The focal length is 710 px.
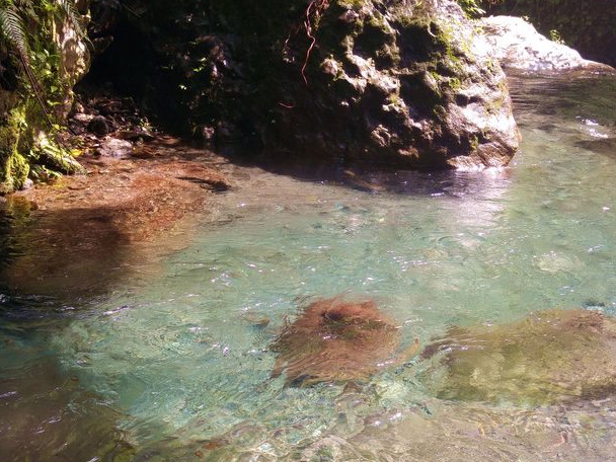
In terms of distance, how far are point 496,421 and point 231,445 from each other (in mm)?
1180

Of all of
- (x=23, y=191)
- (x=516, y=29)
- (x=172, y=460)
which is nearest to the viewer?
(x=172, y=460)

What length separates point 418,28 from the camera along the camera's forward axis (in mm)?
7463

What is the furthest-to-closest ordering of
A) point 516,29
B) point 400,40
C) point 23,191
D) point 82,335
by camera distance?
point 516,29, point 400,40, point 23,191, point 82,335

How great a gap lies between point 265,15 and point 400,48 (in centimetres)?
150

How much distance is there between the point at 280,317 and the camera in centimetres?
413

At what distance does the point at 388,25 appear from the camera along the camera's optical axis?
740cm

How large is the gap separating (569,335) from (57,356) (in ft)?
9.08

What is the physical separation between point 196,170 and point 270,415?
12.6 ft

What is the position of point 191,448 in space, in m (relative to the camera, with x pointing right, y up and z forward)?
(-0.48, -0.90, 2.97)

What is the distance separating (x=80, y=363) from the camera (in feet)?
11.8

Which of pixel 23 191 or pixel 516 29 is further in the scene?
pixel 516 29

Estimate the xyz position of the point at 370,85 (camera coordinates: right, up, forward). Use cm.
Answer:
(64, 149, 723)

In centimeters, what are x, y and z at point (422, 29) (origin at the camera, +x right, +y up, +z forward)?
(123, 214, 746)

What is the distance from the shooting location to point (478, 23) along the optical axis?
27.8 feet

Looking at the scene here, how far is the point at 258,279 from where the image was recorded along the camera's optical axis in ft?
15.2

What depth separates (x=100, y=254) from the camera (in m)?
4.84

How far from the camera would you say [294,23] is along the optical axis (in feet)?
24.5

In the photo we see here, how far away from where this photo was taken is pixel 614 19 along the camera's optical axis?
18.5m

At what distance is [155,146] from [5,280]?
9.94 feet

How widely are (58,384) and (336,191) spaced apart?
3.54 meters

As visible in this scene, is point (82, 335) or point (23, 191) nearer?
point (82, 335)

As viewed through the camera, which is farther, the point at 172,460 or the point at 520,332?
the point at 520,332
